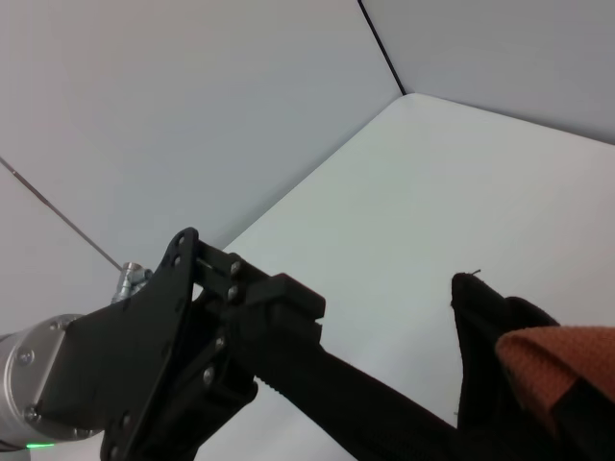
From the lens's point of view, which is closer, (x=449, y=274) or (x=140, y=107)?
(x=449, y=274)

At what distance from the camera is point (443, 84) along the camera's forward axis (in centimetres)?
65.9

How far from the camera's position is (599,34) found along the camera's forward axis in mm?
435

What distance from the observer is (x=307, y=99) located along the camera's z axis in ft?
2.272

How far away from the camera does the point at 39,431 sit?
0.232 metres

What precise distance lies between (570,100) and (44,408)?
471 mm

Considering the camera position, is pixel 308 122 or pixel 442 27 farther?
pixel 308 122

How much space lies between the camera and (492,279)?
46.1 centimetres

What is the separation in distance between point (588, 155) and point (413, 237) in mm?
163

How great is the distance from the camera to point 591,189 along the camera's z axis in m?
0.475

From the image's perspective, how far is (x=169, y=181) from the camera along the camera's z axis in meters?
0.655

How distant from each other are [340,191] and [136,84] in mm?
243

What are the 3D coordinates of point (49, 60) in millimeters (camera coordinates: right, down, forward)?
(-252, -163, 559)

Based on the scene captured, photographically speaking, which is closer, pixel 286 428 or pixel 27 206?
pixel 286 428

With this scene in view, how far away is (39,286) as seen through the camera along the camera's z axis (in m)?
0.632

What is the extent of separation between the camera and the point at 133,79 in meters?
0.599

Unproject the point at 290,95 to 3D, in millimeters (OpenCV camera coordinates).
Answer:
(-27, -160, 681)

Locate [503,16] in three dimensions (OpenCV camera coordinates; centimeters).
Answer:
(16.2, -18.5, 50.5)

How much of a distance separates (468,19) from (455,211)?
0.179 meters

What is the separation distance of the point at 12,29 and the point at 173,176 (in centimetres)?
20.7

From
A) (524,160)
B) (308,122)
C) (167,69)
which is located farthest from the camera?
(308,122)

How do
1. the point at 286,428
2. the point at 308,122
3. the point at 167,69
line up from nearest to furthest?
the point at 286,428, the point at 167,69, the point at 308,122

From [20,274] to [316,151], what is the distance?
14.15 inches
